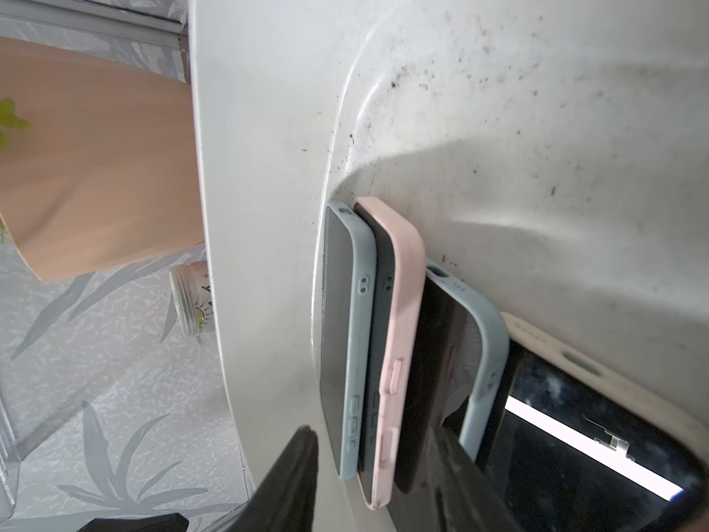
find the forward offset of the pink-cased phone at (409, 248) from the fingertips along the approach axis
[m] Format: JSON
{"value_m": 0.039}
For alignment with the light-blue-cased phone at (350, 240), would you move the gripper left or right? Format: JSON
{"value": "left"}
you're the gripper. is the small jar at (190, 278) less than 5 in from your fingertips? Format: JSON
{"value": false}
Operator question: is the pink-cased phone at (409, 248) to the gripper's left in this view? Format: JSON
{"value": false}
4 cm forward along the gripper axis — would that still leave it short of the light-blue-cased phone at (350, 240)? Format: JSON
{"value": true}
